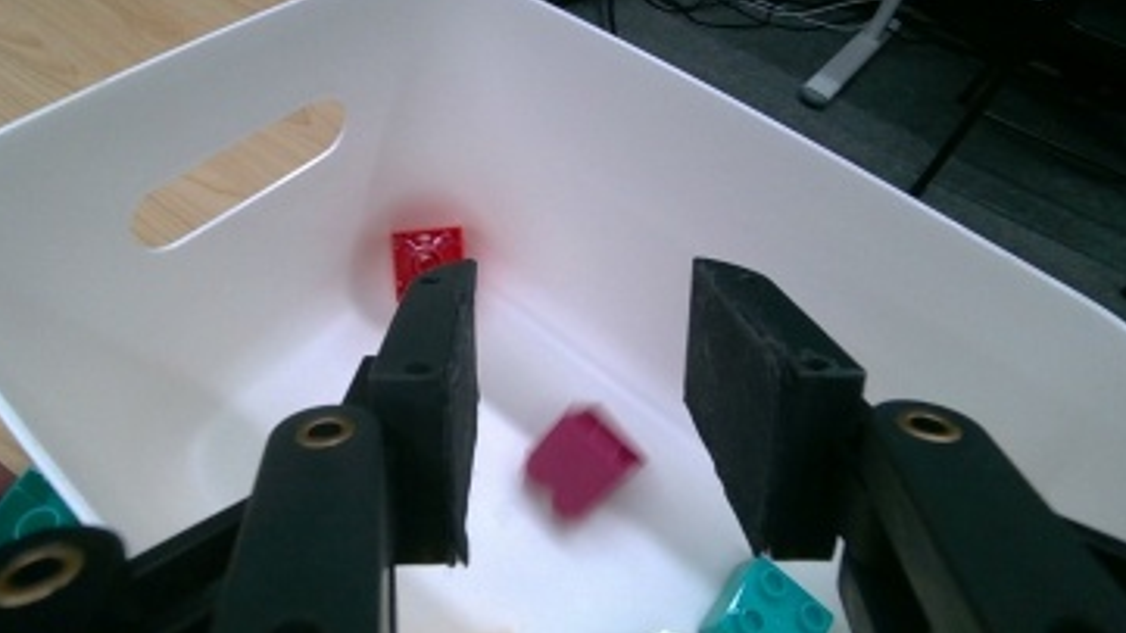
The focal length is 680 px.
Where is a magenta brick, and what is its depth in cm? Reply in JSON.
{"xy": [578, 459], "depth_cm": 26.0}
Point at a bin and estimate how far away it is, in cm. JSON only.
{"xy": [182, 126], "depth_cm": 19.5}
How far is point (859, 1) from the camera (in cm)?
189.7
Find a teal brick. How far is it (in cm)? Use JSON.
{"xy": [762, 597], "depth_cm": 23.1}
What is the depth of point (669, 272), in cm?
25.4
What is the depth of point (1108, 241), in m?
1.465
